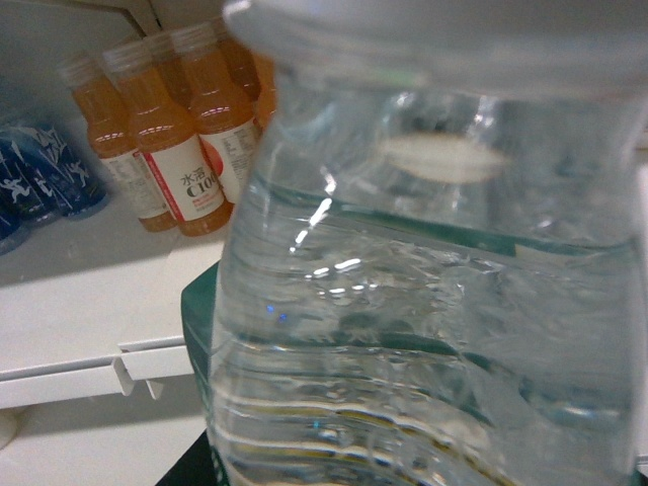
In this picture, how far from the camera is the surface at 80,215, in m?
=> It's 0.581 meters away.
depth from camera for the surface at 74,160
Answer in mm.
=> Close to 561 millimeters.
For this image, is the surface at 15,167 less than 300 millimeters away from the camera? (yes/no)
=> no
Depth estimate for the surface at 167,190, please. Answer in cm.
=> Estimated at 42.1 centimeters.
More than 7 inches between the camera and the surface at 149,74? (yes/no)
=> yes
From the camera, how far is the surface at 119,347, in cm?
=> I'd estimate 34.1 centimeters.
